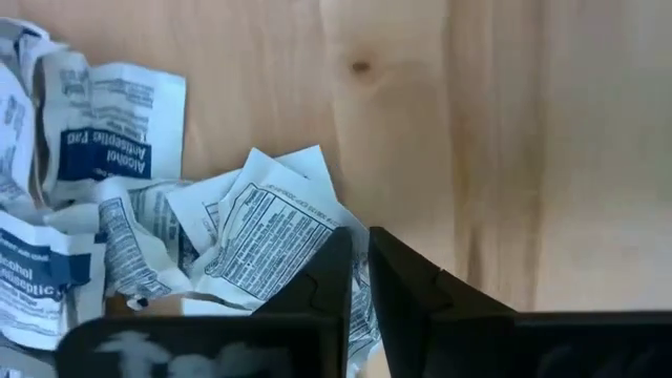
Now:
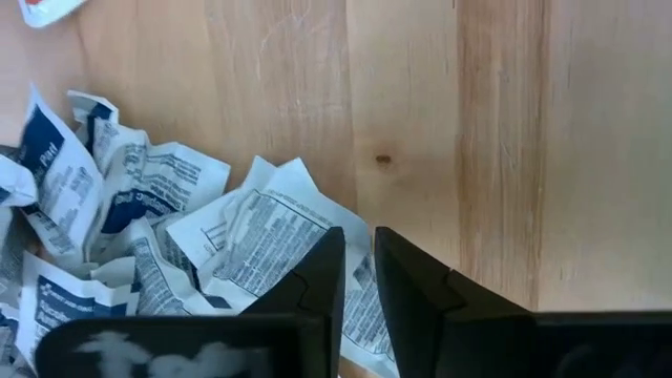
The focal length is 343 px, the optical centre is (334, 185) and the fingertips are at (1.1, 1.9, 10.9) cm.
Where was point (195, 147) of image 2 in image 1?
[143, 64]
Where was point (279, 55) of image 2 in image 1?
out of view
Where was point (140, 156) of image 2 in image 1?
[84, 85]
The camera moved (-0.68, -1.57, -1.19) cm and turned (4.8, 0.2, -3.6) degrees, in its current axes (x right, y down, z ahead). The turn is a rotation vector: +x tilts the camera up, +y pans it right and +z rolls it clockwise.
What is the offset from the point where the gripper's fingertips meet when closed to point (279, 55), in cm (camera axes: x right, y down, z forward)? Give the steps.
In image 1: out of view, so can't triangulate
Depth ~ 10.5 cm
Right of the camera = (x - centre x) * depth / focal length = (279 - 334) * 10.5 / 343 = -1.7 cm
Down from the camera = (y - centre y) * depth / focal length = (55 - 185) * 10.5 / 343 = -4.0 cm
Offset = (right, down, depth) - fingertips = (-1.7, -4.0, 10.5) - (1.1, 1.9, 10.9) = (-2.8, -5.9, -0.4) cm
Between the fingers? no
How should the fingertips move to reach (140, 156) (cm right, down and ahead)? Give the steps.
In image 1: (84, 85)
Lens distortion: small
Corrected for the turn = (84, 85) rotated by (-4.8, -0.2, 3.6) degrees = (94, 100)
Disparity in y = 100 - 156 = -56 px
Pixels from centre = 100 - 185 = -85 px
Depth = (focal length * move down - pixels from centre * move ahead) / disparity = (343 * (-1.57) - (-85) * (-1.19)) / (-56) = (-538.51 - 101.15) / (-56) = -639.66 / (-56) = 11.4 cm
Right of the camera = (x - centre x) * depth / focal length = (140 - 334) * 11.4 / 343 = -6.4 cm
Down from the camera = (y - centre y) * depth / focal length = (156 - 185) * 11.4 / 343 = -1.0 cm
Offset = (right, down, depth) - fingertips = (-6.4, -1.0, 11.4) - (1.1, 1.9, 10.9) = (-7.5, -2.9, 0.5) cm
Between the fingers? no
